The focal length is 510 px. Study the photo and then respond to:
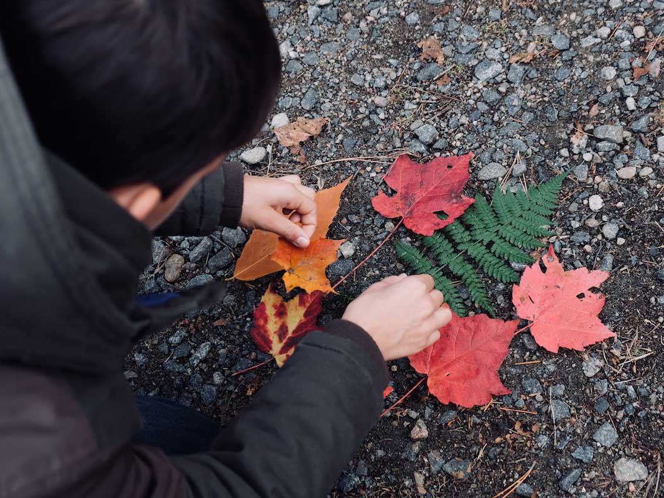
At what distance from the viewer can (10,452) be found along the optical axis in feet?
2.92

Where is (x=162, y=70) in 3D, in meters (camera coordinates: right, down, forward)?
(-0.26, -0.28, 0.81)

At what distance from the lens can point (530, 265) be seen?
1.94 meters

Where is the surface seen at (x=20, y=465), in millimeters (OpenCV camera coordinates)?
(-530, 369, 892)

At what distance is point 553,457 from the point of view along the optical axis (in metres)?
1.73

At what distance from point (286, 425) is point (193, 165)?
68 centimetres

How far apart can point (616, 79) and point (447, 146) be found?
777mm

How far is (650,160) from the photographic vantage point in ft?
6.68

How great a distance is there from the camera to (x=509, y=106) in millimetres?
2245

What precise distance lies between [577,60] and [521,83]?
262 millimetres

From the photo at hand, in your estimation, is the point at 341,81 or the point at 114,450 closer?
the point at 114,450

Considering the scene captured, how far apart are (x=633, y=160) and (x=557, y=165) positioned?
0.29 m

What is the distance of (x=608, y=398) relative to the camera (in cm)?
177

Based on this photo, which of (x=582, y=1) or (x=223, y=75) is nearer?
(x=223, y=75)

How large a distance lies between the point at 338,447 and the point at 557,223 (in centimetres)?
127

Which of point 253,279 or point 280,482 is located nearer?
point 280,482

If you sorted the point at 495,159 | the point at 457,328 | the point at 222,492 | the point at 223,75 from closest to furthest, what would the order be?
the point at 223,75 < the point at 222,492 < the point at 457,328 < the point at 495,159

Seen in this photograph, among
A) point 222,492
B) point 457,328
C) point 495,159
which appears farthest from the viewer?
point 495,159

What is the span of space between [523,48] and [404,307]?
1487 millimetres

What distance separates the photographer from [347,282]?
2.08 m

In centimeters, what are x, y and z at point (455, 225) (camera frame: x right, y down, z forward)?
(48, -9, 200)

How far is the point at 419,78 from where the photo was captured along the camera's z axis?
2389mm

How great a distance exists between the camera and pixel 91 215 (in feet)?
2.72
